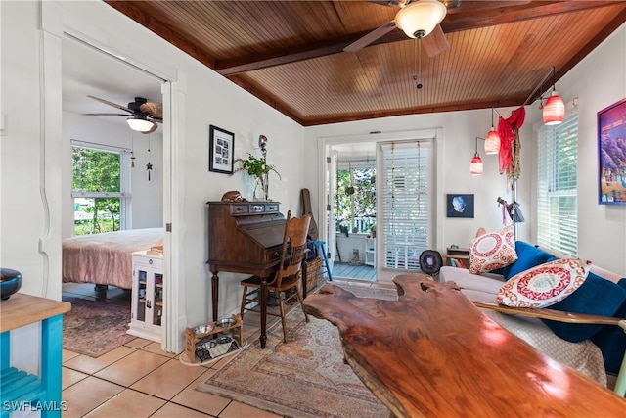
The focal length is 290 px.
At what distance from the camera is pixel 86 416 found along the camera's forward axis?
171 centimetres

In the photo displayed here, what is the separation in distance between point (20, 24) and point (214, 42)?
4.29ft

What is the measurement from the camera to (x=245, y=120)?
11.0 ft

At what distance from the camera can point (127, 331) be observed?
2.80 m

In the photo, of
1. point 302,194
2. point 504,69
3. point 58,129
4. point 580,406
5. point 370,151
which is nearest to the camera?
point 580,406

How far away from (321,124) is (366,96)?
4.11 feet

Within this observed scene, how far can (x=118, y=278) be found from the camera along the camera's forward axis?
317 centimetres

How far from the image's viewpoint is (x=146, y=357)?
2.37 metres

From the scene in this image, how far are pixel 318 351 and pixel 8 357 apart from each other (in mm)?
1895

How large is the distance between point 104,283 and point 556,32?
4.87 m

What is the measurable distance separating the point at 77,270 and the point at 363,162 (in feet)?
16.9

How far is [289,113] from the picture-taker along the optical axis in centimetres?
443

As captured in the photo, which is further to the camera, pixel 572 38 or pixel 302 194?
pixel 302 194

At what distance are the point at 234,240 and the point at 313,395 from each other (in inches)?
54.6

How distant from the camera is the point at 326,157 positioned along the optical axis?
488cm

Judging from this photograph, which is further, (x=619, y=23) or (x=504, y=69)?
(x=504, y=69)

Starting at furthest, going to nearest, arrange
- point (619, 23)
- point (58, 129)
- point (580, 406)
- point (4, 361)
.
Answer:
1. point (619, 23)
2. point (58, 129)
3. point (4, 361)
4. point (580, 406)

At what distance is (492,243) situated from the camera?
305cm

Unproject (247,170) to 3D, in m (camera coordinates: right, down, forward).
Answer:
(-0.73, -0.43, 3.28)

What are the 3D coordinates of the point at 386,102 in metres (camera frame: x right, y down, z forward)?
(1.01, -1.46, 3.98)

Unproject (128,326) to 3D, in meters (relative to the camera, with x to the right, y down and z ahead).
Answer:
(-1.85, 1.18, 2.92)

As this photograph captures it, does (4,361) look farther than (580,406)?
Yes

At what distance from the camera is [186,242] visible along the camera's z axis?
252 centimetres
